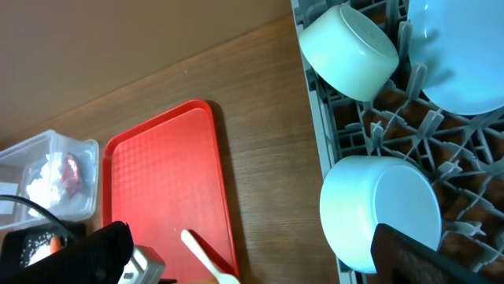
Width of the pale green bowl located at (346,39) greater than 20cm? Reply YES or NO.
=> NO
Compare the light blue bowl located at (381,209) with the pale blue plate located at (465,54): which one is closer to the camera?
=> light blue bowl
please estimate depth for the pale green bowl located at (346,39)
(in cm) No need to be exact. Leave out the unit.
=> 25
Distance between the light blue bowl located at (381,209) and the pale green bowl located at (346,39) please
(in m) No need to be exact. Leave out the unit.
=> 0.16
